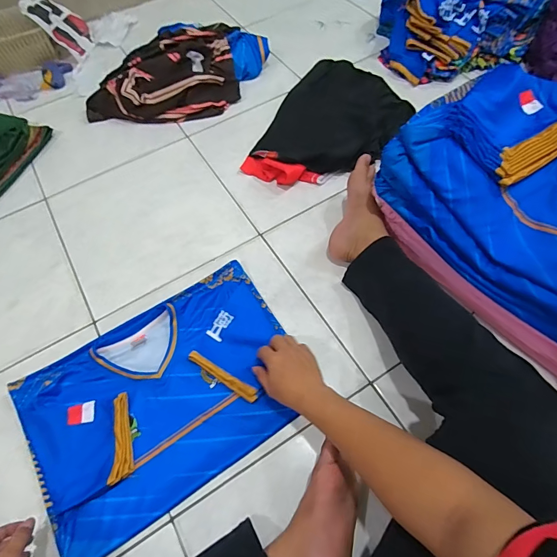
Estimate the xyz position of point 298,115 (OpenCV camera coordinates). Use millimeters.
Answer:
(55, -454, 1013)

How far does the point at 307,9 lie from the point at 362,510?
160.1cm

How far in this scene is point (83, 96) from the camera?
1.14m

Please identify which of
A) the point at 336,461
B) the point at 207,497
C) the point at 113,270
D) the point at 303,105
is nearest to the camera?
the point at 336,461

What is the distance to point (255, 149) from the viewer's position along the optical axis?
37.73 inches

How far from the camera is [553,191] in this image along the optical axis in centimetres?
64.1

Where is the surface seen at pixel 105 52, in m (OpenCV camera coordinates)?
(-0.604, -0.791, 1.275)

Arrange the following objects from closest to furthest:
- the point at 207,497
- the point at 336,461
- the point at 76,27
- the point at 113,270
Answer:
the point at 336,461 < the point at 207,497 < the point at 113,270 < the point at 76,27

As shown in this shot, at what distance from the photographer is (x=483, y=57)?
1103mm

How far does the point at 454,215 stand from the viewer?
0.64 m

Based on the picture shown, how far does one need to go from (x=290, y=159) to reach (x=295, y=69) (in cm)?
44.1

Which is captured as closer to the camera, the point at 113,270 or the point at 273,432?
the point at 273,432

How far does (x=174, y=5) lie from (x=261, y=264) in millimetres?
1255

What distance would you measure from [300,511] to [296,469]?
71 mm

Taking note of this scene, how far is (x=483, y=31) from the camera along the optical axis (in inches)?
41.91

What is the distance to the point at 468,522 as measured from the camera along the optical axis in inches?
13.68

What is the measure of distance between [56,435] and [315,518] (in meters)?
0.46

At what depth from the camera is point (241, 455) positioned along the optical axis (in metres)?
0.62

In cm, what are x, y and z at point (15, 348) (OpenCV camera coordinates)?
(-52.1, 13.8, 72.2)

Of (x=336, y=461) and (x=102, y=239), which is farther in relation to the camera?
(x=102, y=239)

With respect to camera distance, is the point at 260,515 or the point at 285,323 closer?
the point at 260,515

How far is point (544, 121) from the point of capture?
676mm

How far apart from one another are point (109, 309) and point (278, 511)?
1.646 ft
